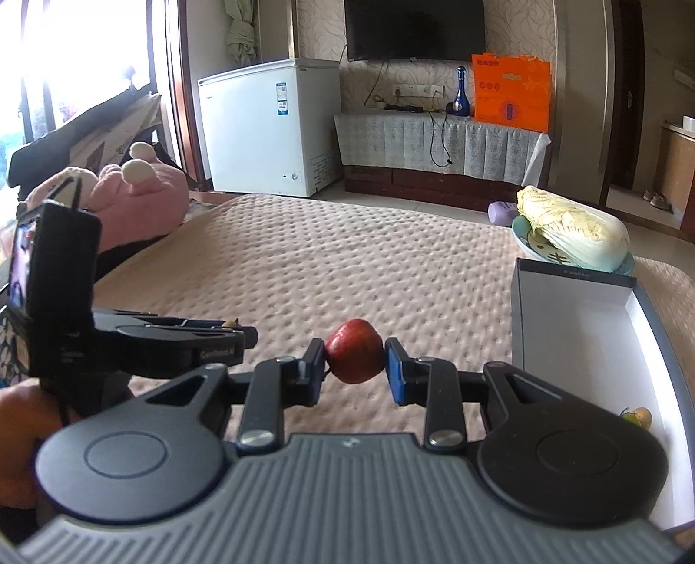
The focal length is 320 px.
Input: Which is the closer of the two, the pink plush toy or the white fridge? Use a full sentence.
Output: Depth-wise, of the pink plush toy and the white fridge, the nearer is the pink plush toy.
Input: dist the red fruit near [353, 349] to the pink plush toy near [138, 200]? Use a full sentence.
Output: In the real scene, the red fruit near [353, 349] and the pink plush toy near [138, 200] are separated by 51.0 cm, point to point.
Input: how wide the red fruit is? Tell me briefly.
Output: The red fruit has a width of 2.5 cm.
